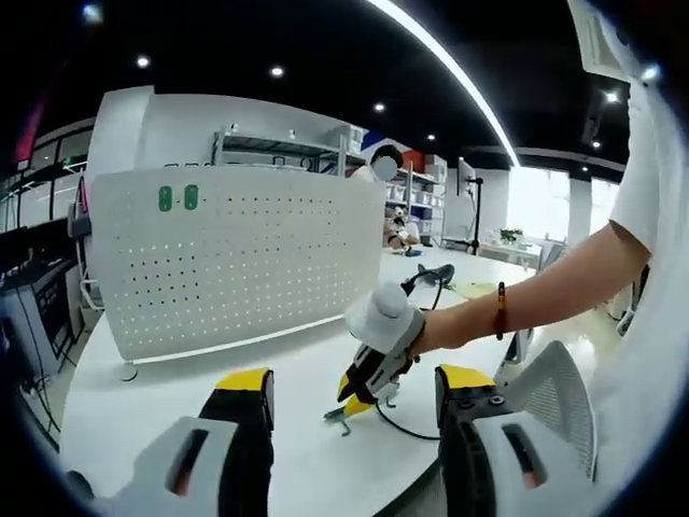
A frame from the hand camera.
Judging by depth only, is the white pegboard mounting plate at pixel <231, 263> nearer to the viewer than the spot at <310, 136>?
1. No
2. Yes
2.
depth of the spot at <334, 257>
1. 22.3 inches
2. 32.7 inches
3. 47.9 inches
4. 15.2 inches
1.
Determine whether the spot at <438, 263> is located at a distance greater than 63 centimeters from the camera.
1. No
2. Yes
2.
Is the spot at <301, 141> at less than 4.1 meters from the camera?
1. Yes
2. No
1.
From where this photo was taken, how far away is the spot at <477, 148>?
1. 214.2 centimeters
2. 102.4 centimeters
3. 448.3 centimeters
3.
